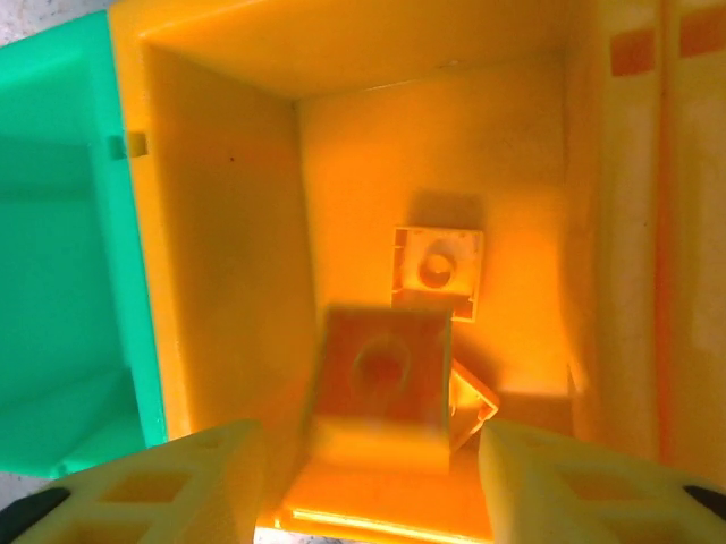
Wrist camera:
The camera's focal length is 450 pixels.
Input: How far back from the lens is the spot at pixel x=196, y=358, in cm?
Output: 12.4 centimetres
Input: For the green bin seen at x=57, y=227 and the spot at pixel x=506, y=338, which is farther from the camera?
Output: the green bin seen at x=57, y=227
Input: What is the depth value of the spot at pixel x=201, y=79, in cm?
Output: 12.6 centimetres
